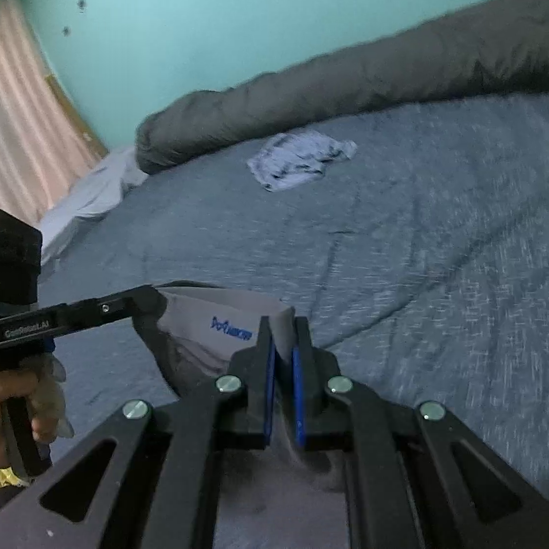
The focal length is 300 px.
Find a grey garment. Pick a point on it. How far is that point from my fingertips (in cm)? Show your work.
Where the fingertips would meet: at (285, 333), depth ≈ 12.9 cm
Grey garment: at (292, 159), depth ≈ 70.1 cm
Ahead = object depth - fingertip depth = 70.1 - 12.9 = 57.2 cm
Right of the fingertips ≈ 2.1 cm
Down from the fingertips ≈ -25.4 cm
Distance = sqrt(ahead^2 + right^2 + down^2) = sqrt(57.2^2 + 2.1^2 + (-25.4)^2) = 62.6 cm
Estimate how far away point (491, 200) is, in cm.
34.9
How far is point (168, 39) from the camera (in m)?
1.027
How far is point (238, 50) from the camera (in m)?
0.985
